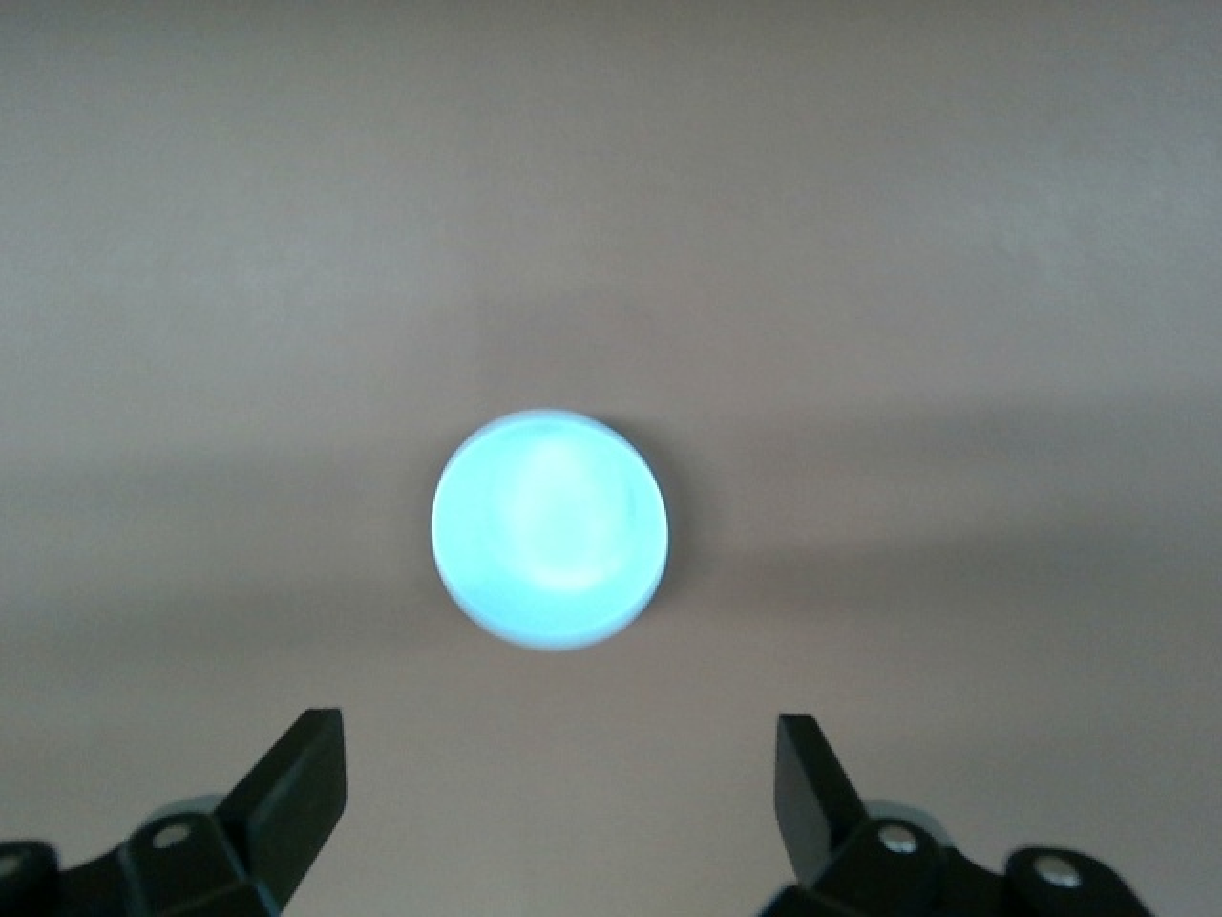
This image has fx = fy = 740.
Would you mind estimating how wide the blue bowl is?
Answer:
Around 12.2 cm.
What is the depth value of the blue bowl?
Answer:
Around 41.2 cm.
